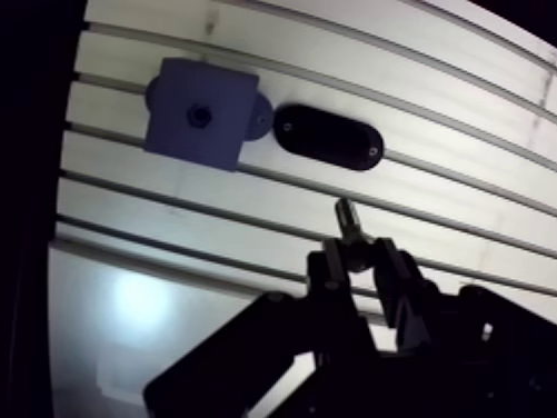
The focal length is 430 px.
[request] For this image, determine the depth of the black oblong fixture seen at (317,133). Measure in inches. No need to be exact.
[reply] ~15 in
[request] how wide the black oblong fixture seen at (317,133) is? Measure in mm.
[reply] ~43 mm
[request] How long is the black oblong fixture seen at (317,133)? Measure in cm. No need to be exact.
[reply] ~10 cm
